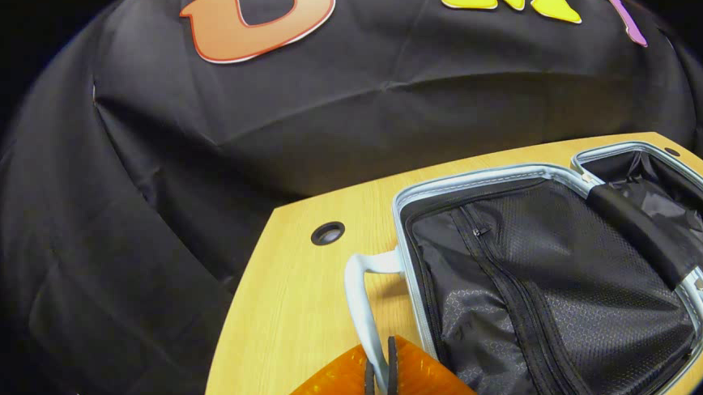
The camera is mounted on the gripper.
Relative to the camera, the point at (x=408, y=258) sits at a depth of 19.3 centimeters.
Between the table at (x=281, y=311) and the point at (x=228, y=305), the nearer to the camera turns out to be the table at (x=281, y=311).
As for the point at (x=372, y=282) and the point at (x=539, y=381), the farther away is the point at (x=372, y=282).
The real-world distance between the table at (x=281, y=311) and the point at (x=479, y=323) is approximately 19.2 centimeters.
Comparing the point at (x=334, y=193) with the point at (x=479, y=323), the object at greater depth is the point at (x=334, y=193).
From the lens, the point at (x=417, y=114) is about 39.3 centimeters away.
